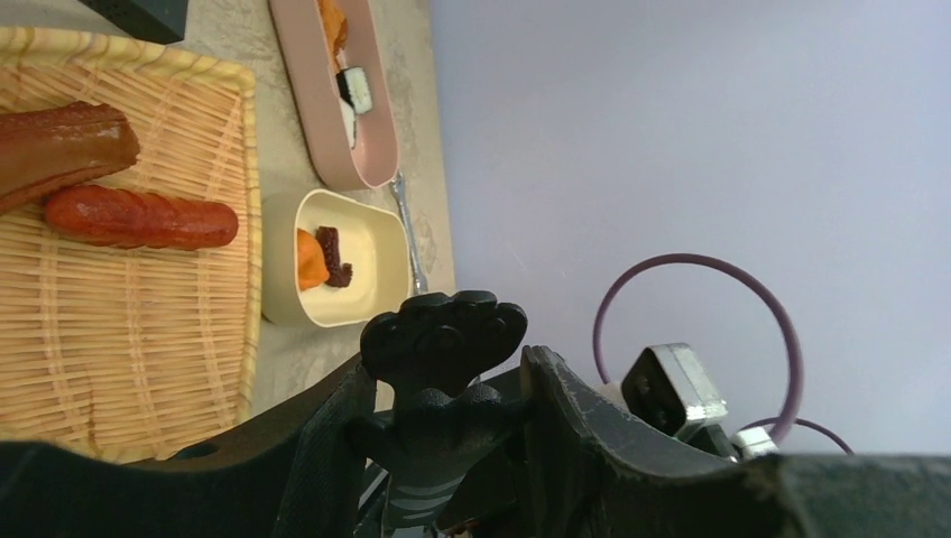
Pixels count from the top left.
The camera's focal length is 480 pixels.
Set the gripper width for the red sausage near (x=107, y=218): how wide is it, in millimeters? Measured across, the red sausage near (x=107, y=218) comes to 26 millimeters.
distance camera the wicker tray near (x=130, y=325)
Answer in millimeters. In camera coordinates, the wicker tray near (x=130, y=325) has a depth of 244 millimeters.
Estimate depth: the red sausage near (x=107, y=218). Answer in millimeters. The depth of the red sausage near (x=107, y=218) is 209 millimeters.
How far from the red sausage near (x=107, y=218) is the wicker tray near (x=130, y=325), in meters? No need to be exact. A string stretched from the wicker tray near (x=130, y=325) to the red sausage near (x=107, y=218) would measure 0.06 meters.
